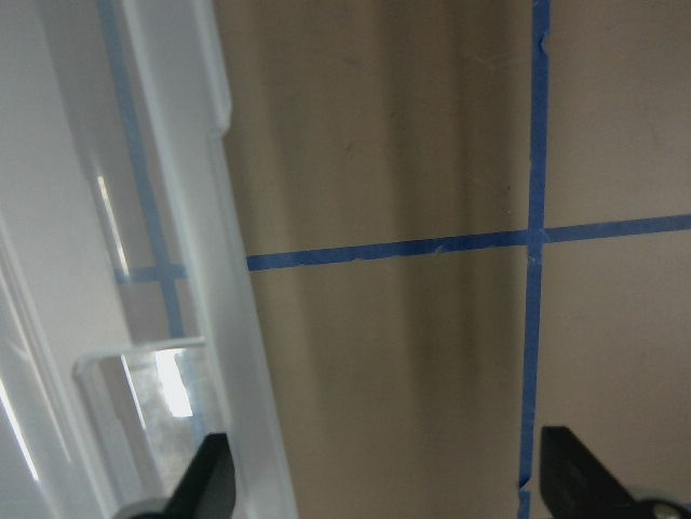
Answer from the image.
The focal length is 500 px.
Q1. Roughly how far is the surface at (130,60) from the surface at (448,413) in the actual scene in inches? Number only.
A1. 12.1

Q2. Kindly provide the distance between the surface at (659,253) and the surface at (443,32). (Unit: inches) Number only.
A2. 7.9

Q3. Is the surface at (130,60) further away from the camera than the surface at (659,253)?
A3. No.

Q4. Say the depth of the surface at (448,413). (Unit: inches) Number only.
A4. 14.3

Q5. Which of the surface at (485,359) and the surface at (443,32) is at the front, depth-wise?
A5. surface at (443,32)

